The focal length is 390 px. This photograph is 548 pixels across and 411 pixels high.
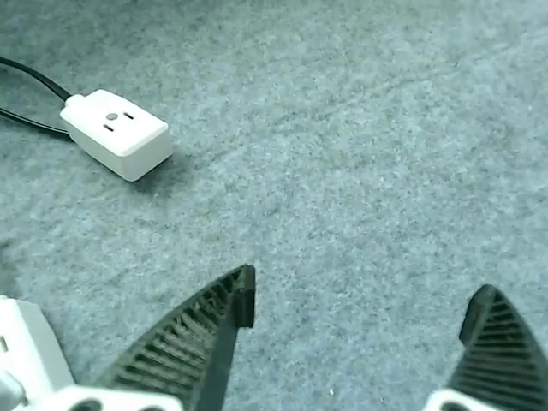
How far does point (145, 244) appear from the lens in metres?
0.18

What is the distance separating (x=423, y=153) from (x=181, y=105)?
0.439ft

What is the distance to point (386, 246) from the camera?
0.18 metres

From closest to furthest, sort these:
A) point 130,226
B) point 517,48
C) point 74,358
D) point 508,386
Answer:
point 508,386
point 74,358
point 130,226
point 517,48

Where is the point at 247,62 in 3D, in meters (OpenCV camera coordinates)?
(-0.022, -0.086, 0.232)

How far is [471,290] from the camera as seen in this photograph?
0.17m

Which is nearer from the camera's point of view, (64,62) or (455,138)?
(455,138)

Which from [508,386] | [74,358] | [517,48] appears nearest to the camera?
[508,386]

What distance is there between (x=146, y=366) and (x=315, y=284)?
0.329 ft

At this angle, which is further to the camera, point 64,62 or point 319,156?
point 64,62

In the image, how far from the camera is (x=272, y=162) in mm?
199

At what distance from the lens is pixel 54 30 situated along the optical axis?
0.25 m

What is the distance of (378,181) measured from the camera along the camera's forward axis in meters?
0.19

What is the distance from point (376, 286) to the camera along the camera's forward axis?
16.9cm

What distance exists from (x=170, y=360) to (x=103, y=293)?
0.11 m

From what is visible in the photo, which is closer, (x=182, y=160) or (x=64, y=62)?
(x=182, y=160)

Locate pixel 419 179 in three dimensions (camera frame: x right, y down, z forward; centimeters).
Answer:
(6.7, -1.3, 19.2)

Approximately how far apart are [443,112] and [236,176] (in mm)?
117

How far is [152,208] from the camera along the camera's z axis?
0.19 meters

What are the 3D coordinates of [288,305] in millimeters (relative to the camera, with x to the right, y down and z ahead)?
(2, 43, 167)

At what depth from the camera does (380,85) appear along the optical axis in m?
0.22

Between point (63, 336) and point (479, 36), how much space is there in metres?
0.27

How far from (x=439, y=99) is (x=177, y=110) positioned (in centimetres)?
14.5
